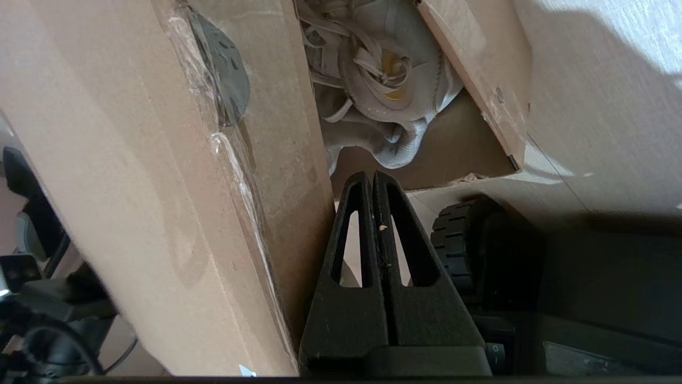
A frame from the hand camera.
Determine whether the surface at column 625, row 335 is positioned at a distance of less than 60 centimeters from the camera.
yes

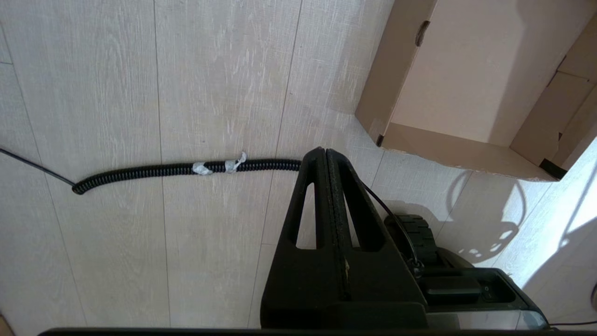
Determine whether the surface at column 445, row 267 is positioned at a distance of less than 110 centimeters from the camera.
yes

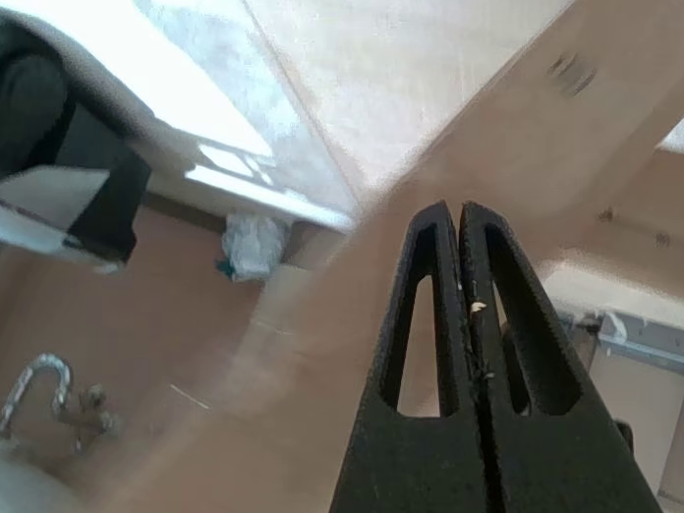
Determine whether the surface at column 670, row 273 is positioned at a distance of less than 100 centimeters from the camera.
yes

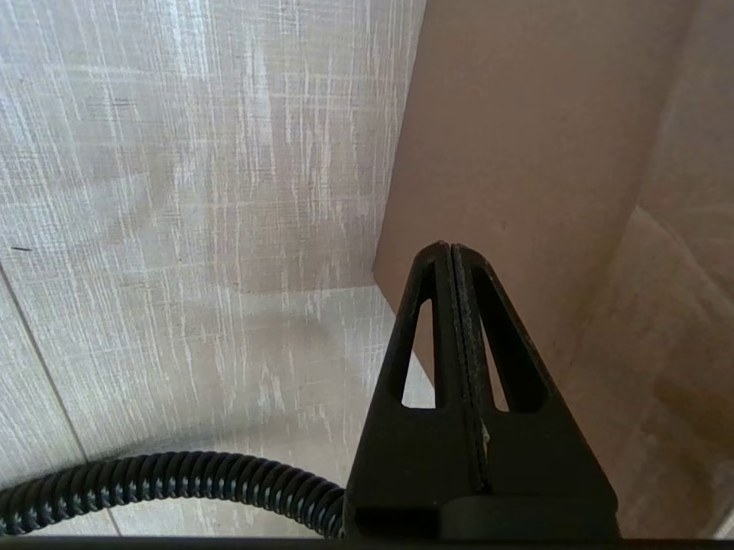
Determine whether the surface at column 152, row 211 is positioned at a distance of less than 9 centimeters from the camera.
no

